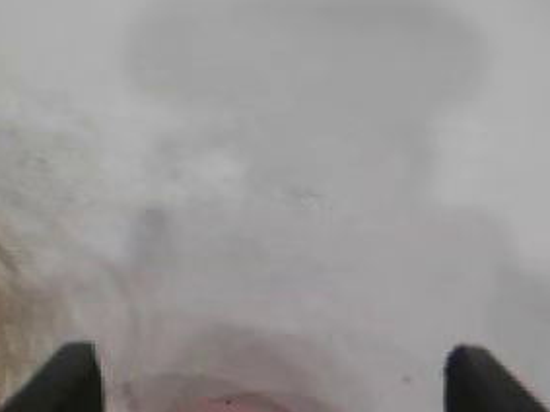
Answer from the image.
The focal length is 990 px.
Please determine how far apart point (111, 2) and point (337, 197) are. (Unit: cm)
around 6.8 cm
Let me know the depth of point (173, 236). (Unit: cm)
around 22.8 cm
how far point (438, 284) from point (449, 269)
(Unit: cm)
around 0.4 cm
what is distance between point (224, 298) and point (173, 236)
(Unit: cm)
around 1.8 cm
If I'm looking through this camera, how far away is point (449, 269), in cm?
around 22.6 cm
